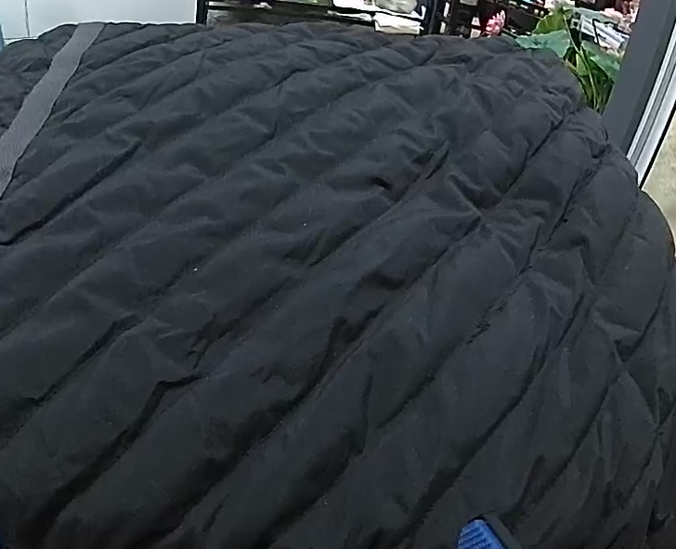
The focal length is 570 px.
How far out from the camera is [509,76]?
254 millimetres

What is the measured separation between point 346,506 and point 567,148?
0.166m

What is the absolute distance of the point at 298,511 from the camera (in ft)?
0.459

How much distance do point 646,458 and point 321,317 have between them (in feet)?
0.365

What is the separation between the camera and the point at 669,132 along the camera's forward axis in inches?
60.13

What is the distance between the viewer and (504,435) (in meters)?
0.152

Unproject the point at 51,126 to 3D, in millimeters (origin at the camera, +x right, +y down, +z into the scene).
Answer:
(-110, -62, 201)

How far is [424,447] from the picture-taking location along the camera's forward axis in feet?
0.484

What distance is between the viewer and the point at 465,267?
0.587 ft

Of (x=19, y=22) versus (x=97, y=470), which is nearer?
(x=97, y=470)

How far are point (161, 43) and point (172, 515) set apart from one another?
0.213 metres

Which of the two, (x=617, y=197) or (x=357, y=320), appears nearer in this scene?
(x=357, y=320)

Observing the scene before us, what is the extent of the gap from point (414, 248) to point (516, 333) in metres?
0.041

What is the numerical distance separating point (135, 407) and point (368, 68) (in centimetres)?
17.6

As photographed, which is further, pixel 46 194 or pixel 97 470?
pixel 46 194

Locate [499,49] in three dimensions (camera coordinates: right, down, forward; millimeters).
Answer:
(89, -119, 279)

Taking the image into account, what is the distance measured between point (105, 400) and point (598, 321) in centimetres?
15.2

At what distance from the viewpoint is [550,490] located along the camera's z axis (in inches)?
5.86

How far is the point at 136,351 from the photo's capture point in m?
0.147

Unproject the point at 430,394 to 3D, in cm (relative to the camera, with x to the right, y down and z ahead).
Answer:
(2.6, 3.2, 15.4)

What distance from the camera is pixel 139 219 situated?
0.172 m

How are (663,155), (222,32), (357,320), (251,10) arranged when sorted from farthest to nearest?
(663,155) > (251,10) > (222,32) > (357,320)

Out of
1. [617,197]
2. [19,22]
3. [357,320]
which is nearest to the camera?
[357,320]
